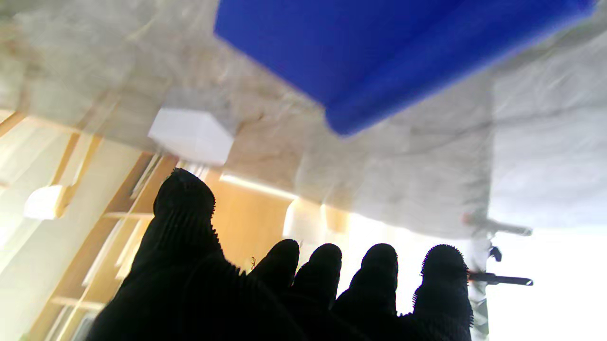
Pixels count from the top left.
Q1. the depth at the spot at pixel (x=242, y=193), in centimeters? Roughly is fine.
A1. 44 centimeters

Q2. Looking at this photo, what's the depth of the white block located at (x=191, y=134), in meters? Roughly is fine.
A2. 0.24 meters

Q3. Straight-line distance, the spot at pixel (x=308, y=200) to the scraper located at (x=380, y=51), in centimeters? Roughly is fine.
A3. 37 centimeters

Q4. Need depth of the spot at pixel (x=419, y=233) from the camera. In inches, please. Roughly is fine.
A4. 20 inches

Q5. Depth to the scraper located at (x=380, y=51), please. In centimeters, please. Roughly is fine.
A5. 12 centimeters

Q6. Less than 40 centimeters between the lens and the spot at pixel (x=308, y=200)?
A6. no

